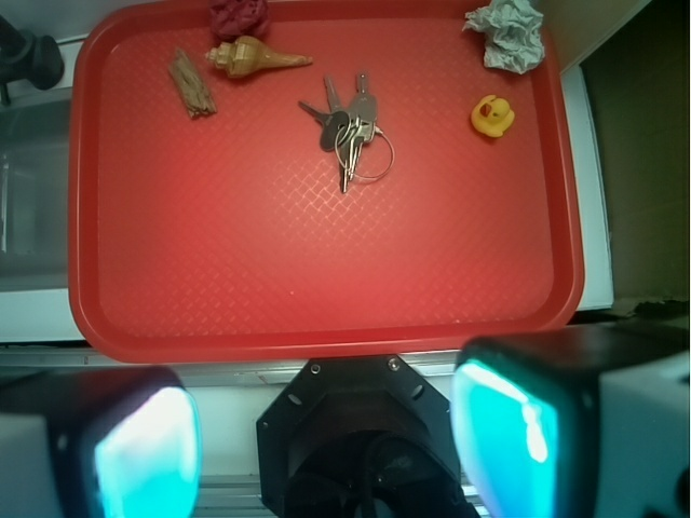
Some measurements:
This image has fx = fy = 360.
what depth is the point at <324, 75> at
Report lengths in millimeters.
295mm
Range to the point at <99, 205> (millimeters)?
285mm
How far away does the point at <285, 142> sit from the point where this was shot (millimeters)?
291mm
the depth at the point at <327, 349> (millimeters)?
268mm
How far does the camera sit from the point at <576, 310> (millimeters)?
272mm
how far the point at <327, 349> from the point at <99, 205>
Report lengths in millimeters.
220mm
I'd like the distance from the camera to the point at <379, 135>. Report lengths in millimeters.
292mm
